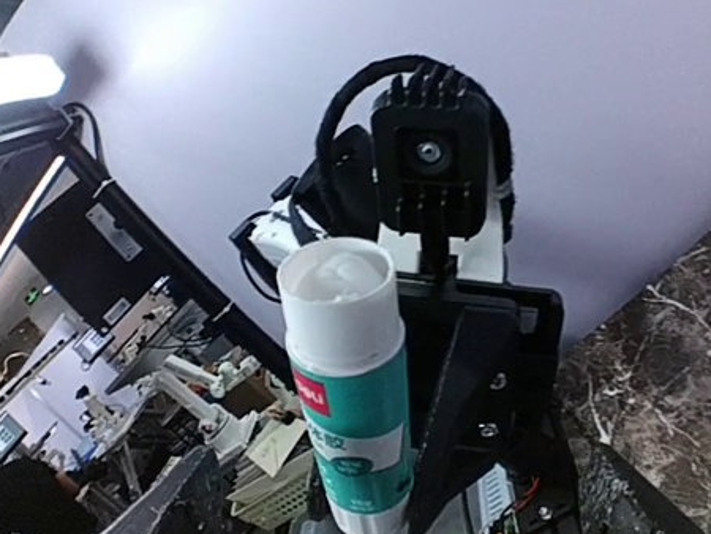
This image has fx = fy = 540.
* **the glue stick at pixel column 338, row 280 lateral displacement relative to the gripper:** 1.2 cm left
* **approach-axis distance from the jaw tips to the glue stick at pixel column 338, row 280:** 2.1 cm
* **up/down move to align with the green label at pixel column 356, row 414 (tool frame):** 0.3 cm up
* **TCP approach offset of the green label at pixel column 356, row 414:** 1.3 cm
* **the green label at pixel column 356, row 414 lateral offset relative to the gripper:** 0.9 cm left
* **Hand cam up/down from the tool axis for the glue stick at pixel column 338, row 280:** up
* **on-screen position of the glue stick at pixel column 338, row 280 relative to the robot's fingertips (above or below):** above
